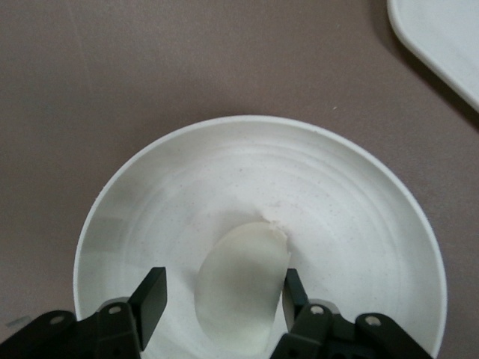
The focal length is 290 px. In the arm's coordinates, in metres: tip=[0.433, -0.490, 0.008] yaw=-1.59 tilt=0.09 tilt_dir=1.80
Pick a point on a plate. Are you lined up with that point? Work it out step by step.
Plate: at (218, 175)
Spot straight below the gripper: (223, 292)
Gap right in the picture ≈ -0.002 m
Gap up in the picture ≈ 0.066 m
Picture right, in the arm's axes = (cos(yaw), sin(yaw)) = (cos(-1.59), sin(-1.59)) = (-0.019, -1.000)
Picture up, in the arm's axes = (-sin(yaw), cos(yaw)) = (1.000, -0.019)
Move = gap right * picture right + gap up * picture up = -0.002 * (-0.019, -1.000) + 0.066 * (1.000, -0.019) = (0.066, 0.001) m
Goal = tip + move = (0.433, -0.490) + (0.066, 0.001) = (0.499, -0.489) m
Length of the move = sqrt(0.066^2 + 0.001^2) = 0.066 m
Lined up (within 0.02 m)? 0.066 >= 0.02, so no
